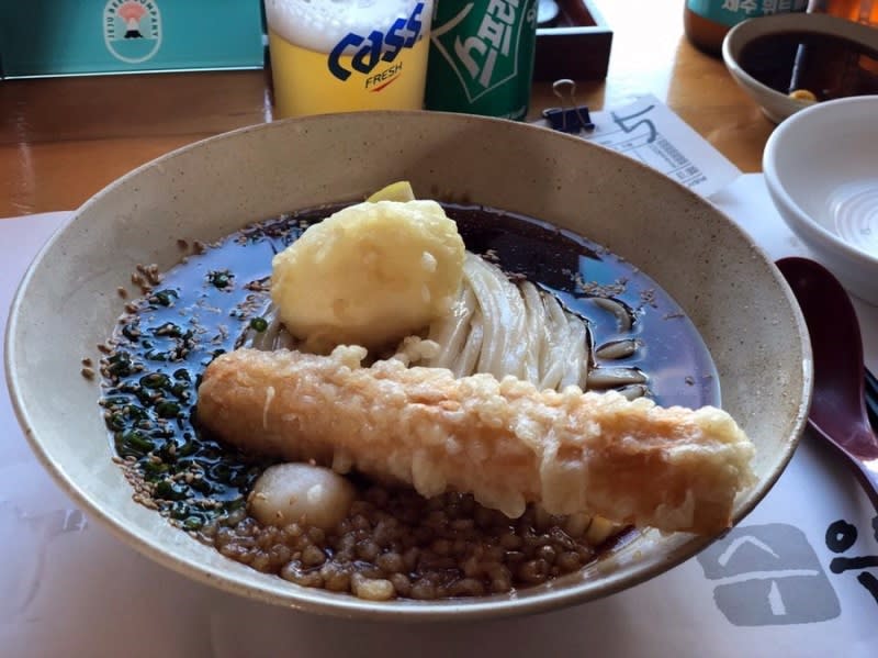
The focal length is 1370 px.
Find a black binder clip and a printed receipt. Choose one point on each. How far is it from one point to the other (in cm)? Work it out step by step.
Black binder clip: at (567, 110), depth ≈ 56.1 cm
Printed receipt: at (661, 143), depth ≈ 54.7 cm
Gap across the image ≈ 3.9 cm
Depth gap = 56.1 - 54.7 = 1.4 cm
Straight-line distance = sqrt(gap across the image^2 + depth gap^2) = sqrt(3.9^2 + 1.4^2) = 4.1 cm
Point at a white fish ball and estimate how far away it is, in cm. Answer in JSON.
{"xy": [301, 495], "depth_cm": 35.8}
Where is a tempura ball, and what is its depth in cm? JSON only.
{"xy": [368, 274], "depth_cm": 40.0}
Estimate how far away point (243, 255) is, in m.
0.444
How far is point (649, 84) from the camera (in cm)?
60.6
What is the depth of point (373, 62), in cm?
48.7
